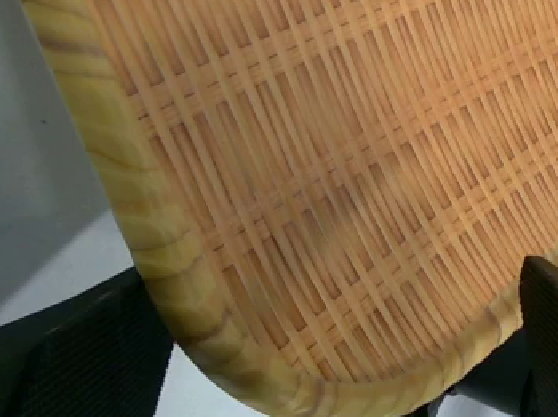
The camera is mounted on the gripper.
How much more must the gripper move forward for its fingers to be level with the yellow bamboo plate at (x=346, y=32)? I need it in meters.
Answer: 0.048
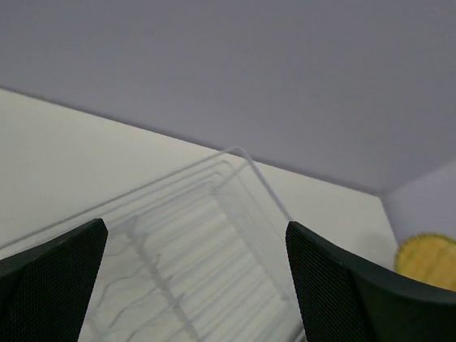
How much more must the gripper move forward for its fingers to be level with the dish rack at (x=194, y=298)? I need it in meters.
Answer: 0.101
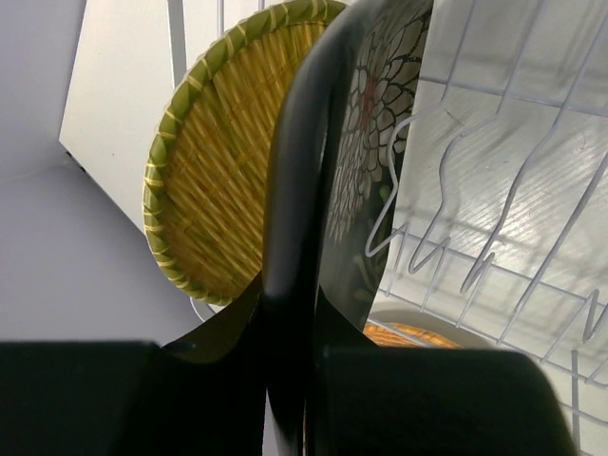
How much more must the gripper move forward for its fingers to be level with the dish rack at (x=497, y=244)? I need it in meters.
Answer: 0.083
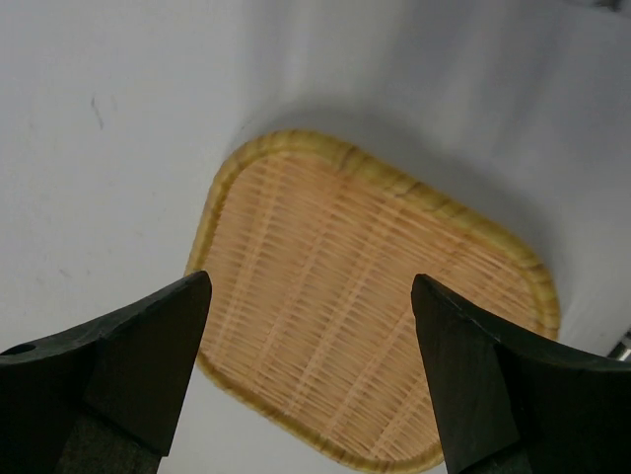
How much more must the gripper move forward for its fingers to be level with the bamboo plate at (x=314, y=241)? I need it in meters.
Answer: 0.054
